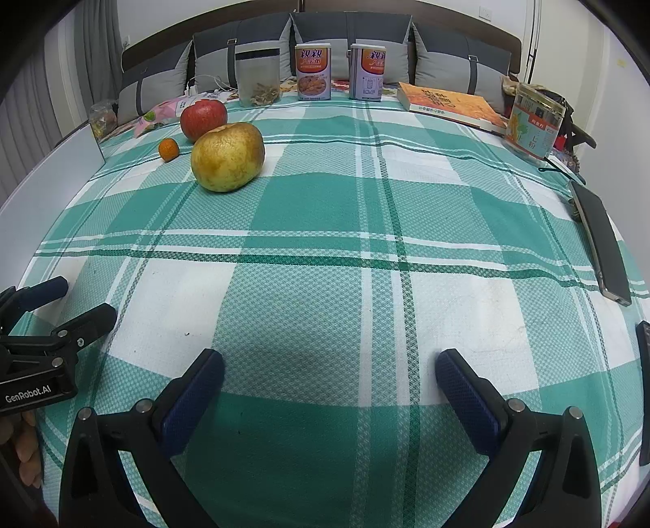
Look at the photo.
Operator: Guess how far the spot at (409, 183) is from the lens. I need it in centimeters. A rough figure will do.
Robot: 20cm
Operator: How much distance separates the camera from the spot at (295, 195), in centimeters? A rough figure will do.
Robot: 18cm
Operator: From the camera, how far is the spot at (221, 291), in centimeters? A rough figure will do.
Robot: 13cm
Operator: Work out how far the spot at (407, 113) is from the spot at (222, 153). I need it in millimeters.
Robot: 334mm
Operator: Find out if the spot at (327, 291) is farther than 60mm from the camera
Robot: yes
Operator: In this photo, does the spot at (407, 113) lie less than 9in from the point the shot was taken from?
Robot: no
